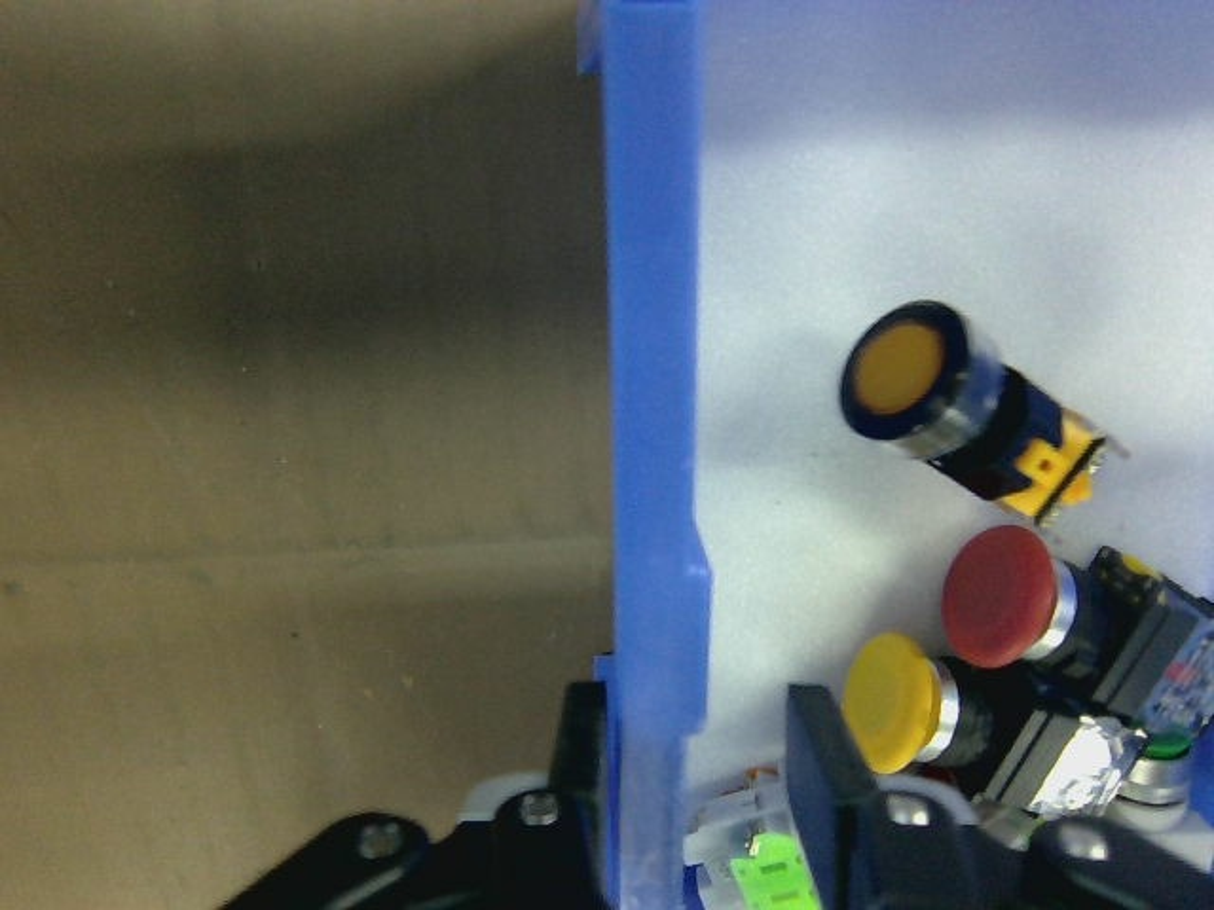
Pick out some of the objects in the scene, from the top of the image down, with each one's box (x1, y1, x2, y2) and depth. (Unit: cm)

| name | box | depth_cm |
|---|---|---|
| blue plastic bin | [580, 0, 1214, 908] | 25.2 |
| yellow push button | [852, 322, 945, 415] | 21.1 |
| red push button | [943, 525, 1058, 669] | 25.1 |
| yellow push button | [842, 633, 941, 774] | 26.1 |
| green plastic part | [1144, 734, 1193, 760] | 26.1 |

